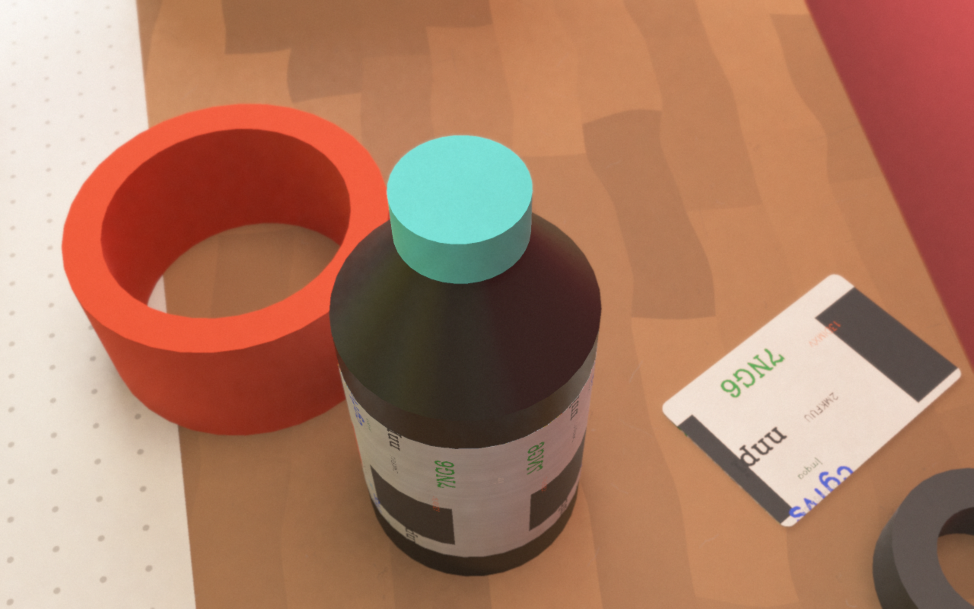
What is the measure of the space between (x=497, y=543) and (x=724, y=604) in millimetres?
69

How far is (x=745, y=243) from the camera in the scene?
0.375 m

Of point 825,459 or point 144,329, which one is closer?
point 144,329

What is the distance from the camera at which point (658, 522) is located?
31.3 cm

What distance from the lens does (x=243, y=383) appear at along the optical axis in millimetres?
307

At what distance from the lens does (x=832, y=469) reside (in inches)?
12.67

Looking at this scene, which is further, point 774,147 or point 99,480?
point 774,147

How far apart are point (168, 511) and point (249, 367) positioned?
0.180 ft

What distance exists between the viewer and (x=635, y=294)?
1.189ft

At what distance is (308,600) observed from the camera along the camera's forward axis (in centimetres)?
30.1

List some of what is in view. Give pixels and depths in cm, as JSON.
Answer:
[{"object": "card", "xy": [810, 397], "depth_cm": 33.7}, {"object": "bottle", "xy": [467, 360], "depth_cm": 22.6}]

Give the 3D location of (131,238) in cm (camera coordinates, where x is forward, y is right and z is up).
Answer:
(34.3, -11.6, 2.2)

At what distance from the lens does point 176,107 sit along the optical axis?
41.9 centimetres

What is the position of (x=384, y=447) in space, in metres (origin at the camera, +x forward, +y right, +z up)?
(0.254, -0.025, -0.035)

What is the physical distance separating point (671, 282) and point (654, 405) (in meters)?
0.050

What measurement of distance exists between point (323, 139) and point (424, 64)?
106 mm

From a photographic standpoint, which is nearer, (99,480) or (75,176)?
(99,480)

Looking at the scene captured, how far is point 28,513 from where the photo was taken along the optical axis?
31.7cm
